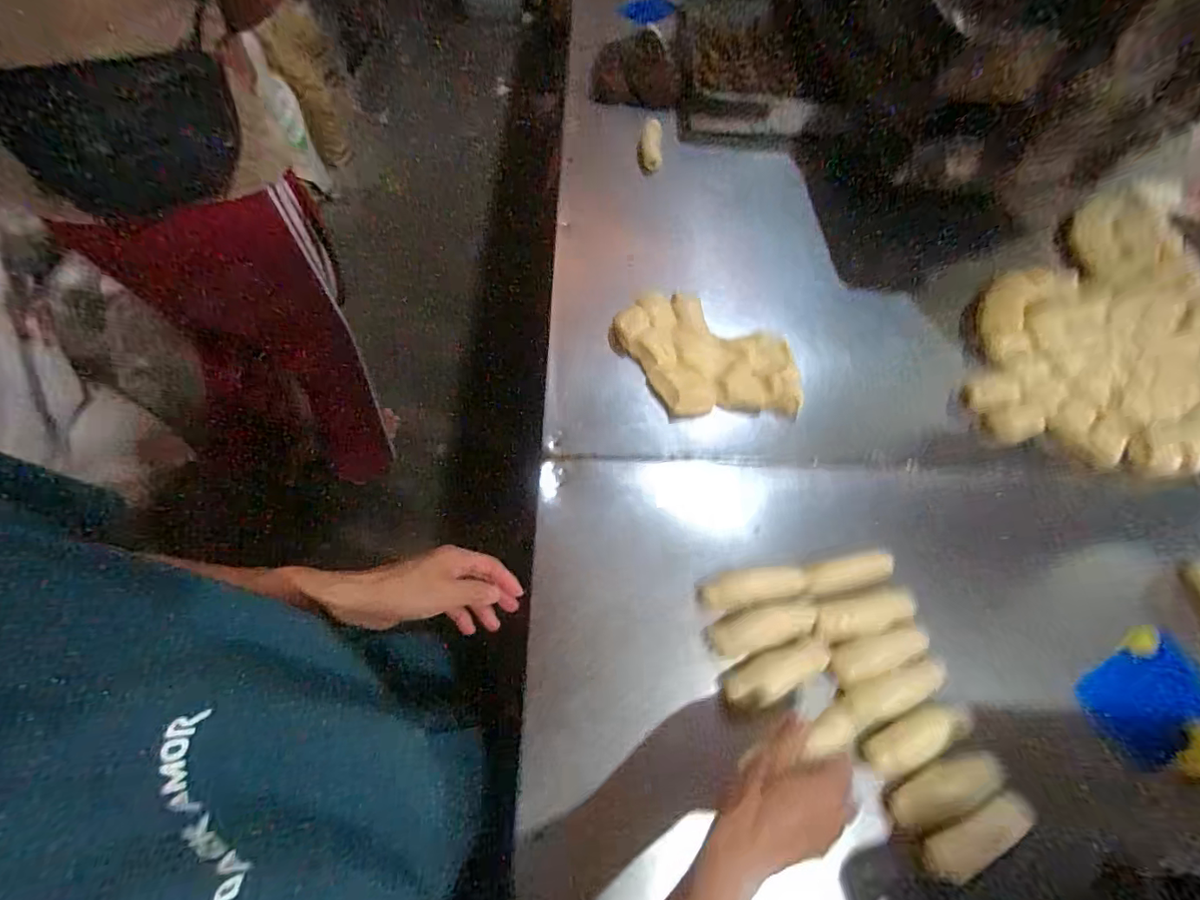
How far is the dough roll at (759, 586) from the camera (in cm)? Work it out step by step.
Edges: (697, 598), (805, 574)
True span ≈ 11.7 cm
Span in pixels = sqrt((805 - 697)^2 + (598 - 574)^2) = 111 px
Focal length ≈ 520 px
Depth = focal length * true span / span in pixels = 520 * 11.7 / 111 = 54.8 cm
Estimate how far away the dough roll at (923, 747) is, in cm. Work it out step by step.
Edges: (869, 766), (966, 709)
True span ≈ 10.6 cm
Span in pixels = sqrt((966 - 869)^2 + (766 - 709)^2) = 113 px
Depth = focal length * true span / span in pixels = 520 * 10.6 / 113 = 48.8 cm
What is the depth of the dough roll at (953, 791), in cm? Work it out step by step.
Edges: (889, 818), (1001, 763)
True span ≈ 11.3 cm
Span in pixels = sqrt((1001 - 889)^2 + (818 - 763)^2) = 125 px
Depth = focal length * true span / span in pixels = 520 * 11.3 / 125 = 47.0 cm
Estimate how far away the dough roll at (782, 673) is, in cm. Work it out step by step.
Edges: (724, 701), (829, 647)
True span ≈ 11.5 cm
Span in pixels = sqrt((829 - 724)^2 + (701 - 647)^2) = 118 px
Depth = focal length * true span / span in pixels = 520 * 11.5 / 118 = 50.7 cm
